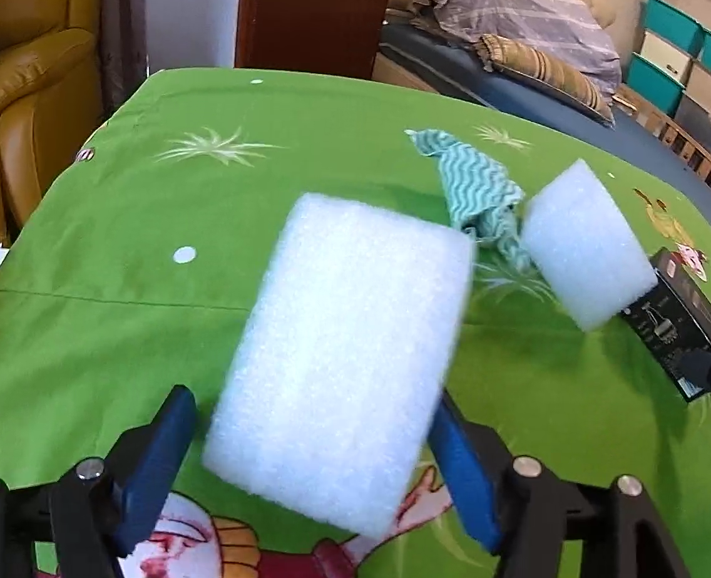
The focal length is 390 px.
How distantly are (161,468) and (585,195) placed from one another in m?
0.196

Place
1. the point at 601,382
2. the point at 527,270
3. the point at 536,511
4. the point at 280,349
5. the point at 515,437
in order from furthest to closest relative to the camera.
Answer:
the point at 527,270, the point at 601,382, the point at 515,437, the point at 280,349, the point at 536,511

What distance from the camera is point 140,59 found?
3.934 feet

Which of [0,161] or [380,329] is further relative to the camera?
[0,161]

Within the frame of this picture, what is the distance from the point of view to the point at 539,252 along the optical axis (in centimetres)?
17.5

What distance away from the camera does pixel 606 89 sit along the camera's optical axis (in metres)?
1.611

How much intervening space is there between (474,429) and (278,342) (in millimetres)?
58

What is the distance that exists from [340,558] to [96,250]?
6.30 inches

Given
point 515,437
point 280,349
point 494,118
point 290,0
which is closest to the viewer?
point 280,349

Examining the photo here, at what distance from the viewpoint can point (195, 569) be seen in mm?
82

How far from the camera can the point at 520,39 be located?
4.426ft

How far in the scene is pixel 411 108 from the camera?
0.323 m

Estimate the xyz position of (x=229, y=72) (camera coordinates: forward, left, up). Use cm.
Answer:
(31.8, 11.7, 21.1)

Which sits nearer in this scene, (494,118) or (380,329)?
(380,329)

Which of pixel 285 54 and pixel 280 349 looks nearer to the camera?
pixel 280 349

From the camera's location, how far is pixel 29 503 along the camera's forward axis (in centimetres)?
5.3

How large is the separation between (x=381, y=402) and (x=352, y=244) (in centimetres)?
4.5

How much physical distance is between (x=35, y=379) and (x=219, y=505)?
0.083 m

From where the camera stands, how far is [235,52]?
0.605 metres

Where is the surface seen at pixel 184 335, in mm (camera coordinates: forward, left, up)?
(131, 63, -17)

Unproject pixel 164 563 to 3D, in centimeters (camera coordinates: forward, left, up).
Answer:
(8.0, 5.2, -8.0)

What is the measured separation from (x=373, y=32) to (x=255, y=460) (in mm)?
768

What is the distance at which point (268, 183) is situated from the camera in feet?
0.662
